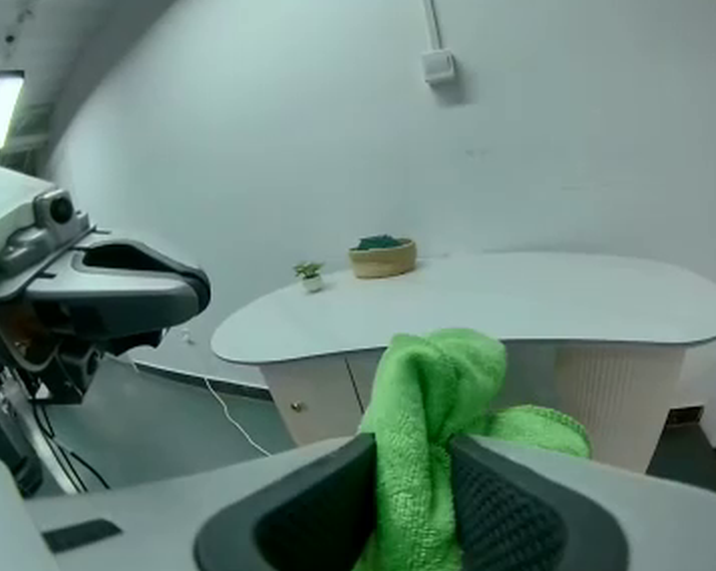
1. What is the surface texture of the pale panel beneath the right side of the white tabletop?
Ribbed
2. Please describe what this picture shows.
A gripper holds a bright green cloth in front of a white table with rounded edges, on which a small potted plant and a woven basket stand, while another robotic arm is visible on the left.
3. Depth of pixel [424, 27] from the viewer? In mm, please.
around 739 mm
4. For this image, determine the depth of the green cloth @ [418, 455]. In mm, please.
around 93 mm
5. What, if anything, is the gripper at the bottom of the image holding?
The gripper is holding a bright green cloth.
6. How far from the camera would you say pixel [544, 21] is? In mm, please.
around 579 mm
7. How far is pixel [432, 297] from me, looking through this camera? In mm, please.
around 667 mm
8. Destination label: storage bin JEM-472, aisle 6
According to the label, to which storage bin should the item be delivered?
Storage bin JEM-472
